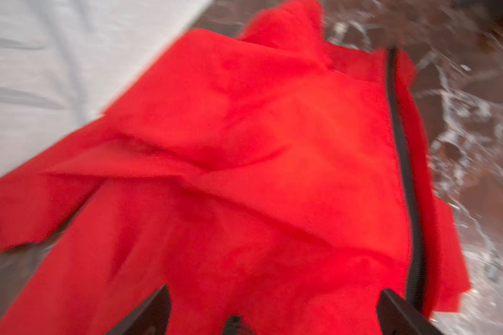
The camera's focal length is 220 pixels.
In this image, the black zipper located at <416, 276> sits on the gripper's right.
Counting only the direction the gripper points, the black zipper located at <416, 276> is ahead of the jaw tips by 0.070 m.
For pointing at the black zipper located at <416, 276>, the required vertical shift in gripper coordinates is down.
